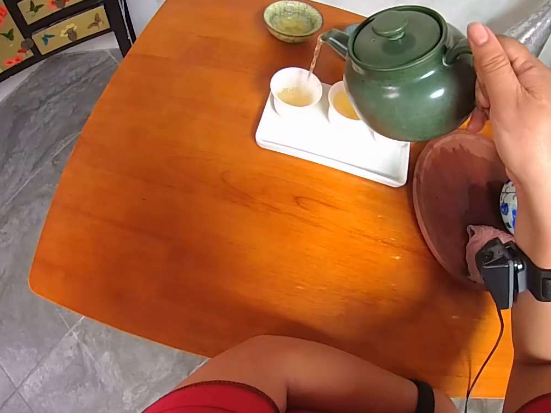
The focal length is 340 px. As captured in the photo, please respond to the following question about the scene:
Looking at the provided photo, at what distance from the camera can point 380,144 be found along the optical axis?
0.44 m

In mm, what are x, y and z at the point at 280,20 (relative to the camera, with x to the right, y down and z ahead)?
(3, -301, 488)

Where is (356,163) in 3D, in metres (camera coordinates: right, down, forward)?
(0.106, -0.057, 0.434)

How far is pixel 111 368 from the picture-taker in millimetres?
942

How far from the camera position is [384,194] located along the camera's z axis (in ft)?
1.42

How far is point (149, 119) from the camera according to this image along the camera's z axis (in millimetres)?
416

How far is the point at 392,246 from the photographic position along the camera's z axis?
0.41 m

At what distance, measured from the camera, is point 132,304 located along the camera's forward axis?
13.56 inches

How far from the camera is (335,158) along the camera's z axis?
0.43 meters

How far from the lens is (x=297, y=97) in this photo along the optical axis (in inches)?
15.76

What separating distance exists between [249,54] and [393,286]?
0.39 meters

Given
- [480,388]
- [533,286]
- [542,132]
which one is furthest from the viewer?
[480,388]

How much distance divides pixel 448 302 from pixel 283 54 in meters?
0.44

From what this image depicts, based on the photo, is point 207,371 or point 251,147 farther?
point 251,147

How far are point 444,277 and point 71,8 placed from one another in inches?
41.02

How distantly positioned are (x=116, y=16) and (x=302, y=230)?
2.785 ft

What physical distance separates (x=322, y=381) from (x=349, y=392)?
0.109 feet

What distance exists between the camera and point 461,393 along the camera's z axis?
365 mm

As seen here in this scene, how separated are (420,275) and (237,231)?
242mm

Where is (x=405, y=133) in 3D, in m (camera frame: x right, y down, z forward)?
(0.104, -0.060, 0.254)

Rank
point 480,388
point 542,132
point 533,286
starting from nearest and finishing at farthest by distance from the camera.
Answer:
point 542,132
point 533,286
point 480,388

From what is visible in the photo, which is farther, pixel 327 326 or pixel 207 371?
pixel 327 326

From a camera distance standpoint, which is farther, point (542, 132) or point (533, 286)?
point (533, 286)
